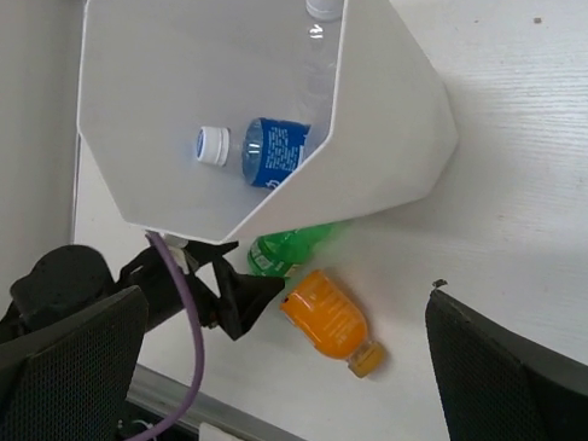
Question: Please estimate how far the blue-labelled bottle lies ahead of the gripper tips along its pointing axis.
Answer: 8.5 in.

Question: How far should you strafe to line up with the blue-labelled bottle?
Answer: Left 0.7 in.

